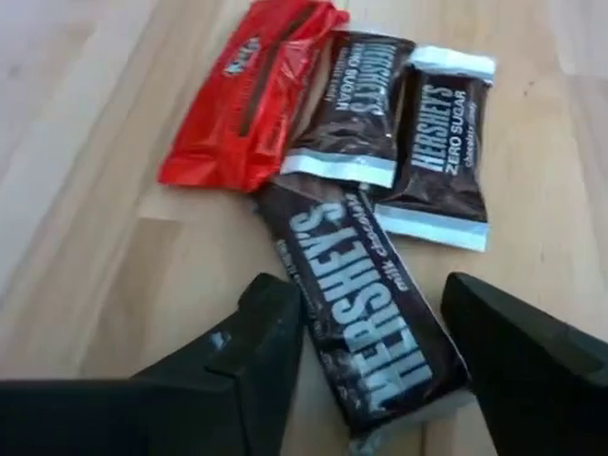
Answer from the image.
Q: camera to the red wrapped sweet at (250, 94) distance pls
Reply in plain English.
A: The distance between the lens and the red wrapped sweet at (250, 94) is 12.3 centimeters.
Q: Give the up/down error between the gripper's forward axis and the red wrapped sweet at (250, 94), measured in the wrist camera view. Reply in plain English.
A: Viewed through the wrist-mounted camera, the red wrapped sweet at (250, 94) is displaced vertically from the gripper's boresight by 4.9 centimeters up.
Q: If the gripper were to line up with the red wrapped sweet at (250, 94), would it shift left or right? Reply in plain English.
A: The red wrapped sweet at (250, 94) lies to the gripper's left.
